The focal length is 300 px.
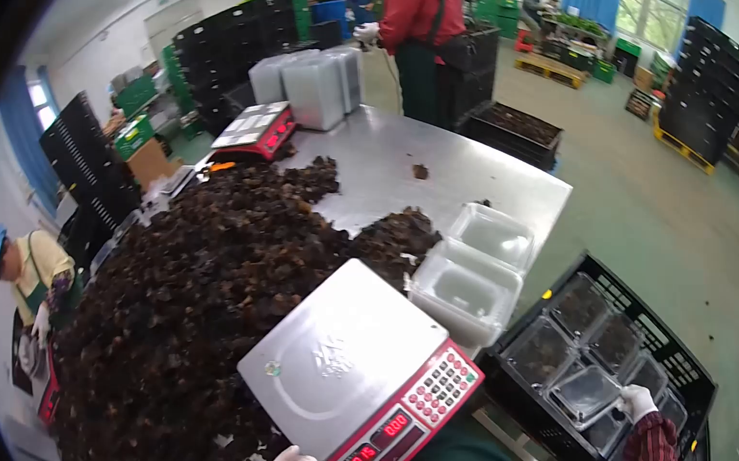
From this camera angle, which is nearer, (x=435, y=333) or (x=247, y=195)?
(x=435, y=333)

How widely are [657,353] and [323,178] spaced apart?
108.6 cm

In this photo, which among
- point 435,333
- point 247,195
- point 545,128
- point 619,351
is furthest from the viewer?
point 545,128

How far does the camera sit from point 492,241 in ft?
1.857

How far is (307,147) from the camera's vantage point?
3.375 feet

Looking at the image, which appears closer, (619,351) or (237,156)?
(619,351)

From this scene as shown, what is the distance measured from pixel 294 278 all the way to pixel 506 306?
1.403 feet

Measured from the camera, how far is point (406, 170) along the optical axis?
84.4 centimetres

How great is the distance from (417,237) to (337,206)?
0.248 meters

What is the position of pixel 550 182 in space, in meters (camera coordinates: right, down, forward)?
(0.532, -0.160, 0.760)

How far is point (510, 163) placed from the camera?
83.7 centimetres

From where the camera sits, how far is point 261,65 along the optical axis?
1122 mm

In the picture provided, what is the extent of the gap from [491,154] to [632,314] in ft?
2.141

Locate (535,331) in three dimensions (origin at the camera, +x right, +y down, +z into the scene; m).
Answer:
(0.366, 0.222, 0.556)

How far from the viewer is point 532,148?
1.576 meters

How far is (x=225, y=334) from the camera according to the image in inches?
20.77

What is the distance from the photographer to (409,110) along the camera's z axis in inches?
54.94

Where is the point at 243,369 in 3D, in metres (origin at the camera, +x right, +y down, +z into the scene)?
(-0.226, 0.226, 0.432)

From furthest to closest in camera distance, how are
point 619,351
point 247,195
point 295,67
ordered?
point 295,67
point 247,195
point 619,351

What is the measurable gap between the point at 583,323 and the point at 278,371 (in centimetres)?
67.1

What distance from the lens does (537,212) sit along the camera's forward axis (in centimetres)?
68.6

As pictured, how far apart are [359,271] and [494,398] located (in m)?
0.492

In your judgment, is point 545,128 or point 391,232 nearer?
point 391,232
